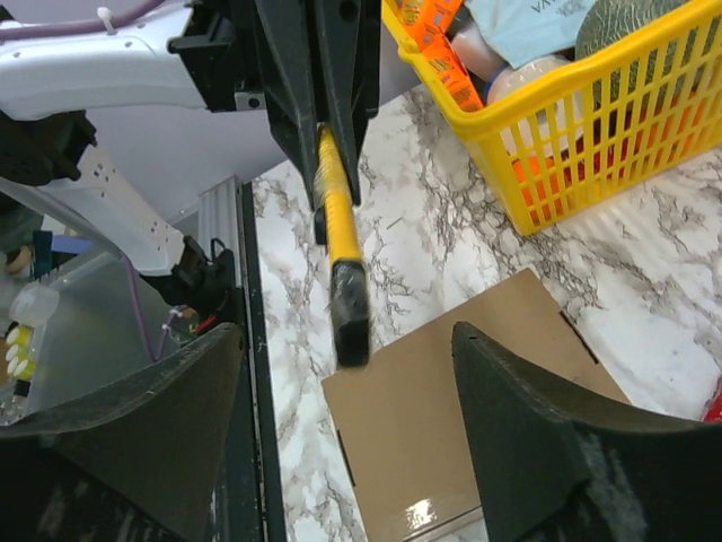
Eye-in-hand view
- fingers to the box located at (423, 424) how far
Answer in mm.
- 316 mm
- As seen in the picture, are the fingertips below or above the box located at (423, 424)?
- above
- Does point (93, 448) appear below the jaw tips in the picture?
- yes
